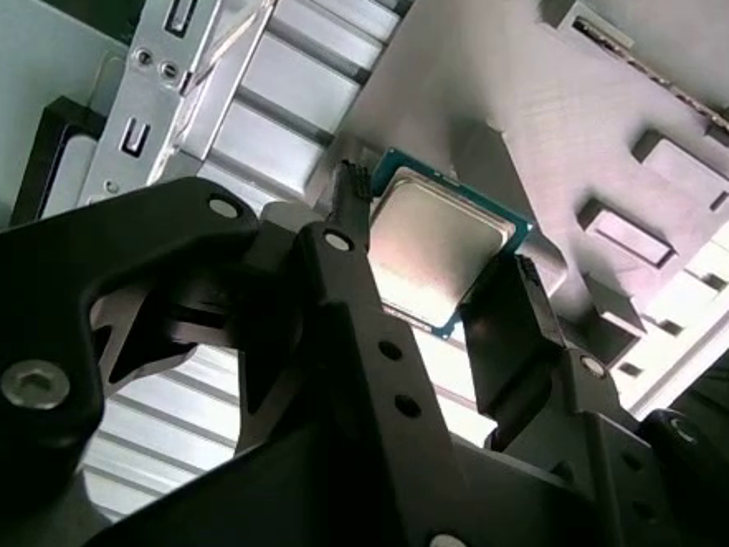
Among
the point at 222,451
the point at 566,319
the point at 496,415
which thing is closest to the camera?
the point at 496,415

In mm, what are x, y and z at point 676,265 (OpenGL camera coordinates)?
(188, 5, -387)

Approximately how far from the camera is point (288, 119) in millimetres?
358

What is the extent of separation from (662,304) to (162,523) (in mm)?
407

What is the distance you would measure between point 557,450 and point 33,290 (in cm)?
7.8

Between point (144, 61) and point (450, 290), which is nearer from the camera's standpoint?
point (450, 290)

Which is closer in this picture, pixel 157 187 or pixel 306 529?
pixel 306 529

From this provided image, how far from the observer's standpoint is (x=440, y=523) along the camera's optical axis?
65mm

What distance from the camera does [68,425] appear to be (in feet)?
0.211

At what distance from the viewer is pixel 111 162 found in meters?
0.190

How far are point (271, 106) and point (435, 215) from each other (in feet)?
0.767

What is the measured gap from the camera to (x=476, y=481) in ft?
0.268

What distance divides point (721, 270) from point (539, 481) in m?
0.368

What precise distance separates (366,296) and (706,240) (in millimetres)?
343

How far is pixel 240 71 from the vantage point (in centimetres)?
33.8

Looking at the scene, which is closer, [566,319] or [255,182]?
[255,182]

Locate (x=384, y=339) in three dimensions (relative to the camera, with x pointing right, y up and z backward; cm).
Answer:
(0.3, -0.9, -9.0)

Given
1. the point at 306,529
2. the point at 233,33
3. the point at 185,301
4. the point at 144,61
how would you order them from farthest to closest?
the point at 233,33 > the point at 144,61 > the point at 185,301 > the point at 306,529

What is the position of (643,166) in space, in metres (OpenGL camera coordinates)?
(0.154, 0.059, -0.356)

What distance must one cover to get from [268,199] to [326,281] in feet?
0.949

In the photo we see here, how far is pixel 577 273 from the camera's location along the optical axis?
0.393 metres

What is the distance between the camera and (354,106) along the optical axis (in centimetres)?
34.8

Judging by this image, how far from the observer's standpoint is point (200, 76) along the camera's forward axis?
192 mm
